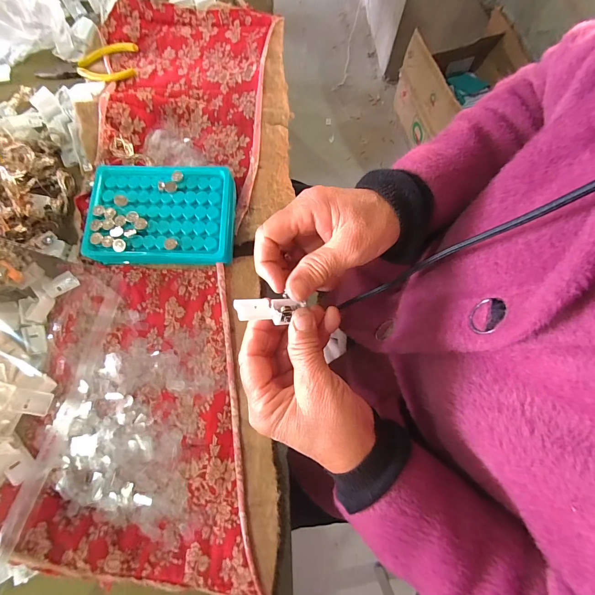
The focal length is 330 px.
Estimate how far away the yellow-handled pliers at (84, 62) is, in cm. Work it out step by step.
Edge pixels: (36, 75), (139, 48)
Actual size parallel to the image plane: about 12.6 cm
Size in the image = sqrt((139 - 36)^2 + (75 - 48)^2) = 106 px
Distance = focal length * actual size / size in the image = 330 * 12.6 / 106 = 39.2 cm
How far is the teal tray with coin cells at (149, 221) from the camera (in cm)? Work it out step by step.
Edge pixels: (86, 217), (235, 217)
Actual size parallel to the image plane: about 14.9 cm
Size in the image = 235 - 86 = 149 px
Distance = focal length * actual size / size in the image = 330 * 14.9 / 149 = 33.0 cm
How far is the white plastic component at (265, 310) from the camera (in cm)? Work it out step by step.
Edge pixels: (233, 305), (306, 305)
Actual size parallel to the image plane: about 5.6 cm
Size in the image = 306 - 233 = 73 px
Distance = focal length * actual size / size in the image = 330 * 5.6 / 73 = 25.3 cm
